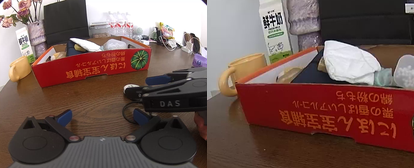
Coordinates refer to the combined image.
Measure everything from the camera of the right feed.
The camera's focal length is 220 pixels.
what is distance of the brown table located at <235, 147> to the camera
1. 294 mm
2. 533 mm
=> 1.
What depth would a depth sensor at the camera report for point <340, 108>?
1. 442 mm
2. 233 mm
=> 2.
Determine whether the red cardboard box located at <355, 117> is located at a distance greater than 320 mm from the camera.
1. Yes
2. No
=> 2.
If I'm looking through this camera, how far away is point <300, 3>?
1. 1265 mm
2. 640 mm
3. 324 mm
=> 2.
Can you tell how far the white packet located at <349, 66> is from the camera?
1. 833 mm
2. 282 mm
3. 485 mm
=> 2.
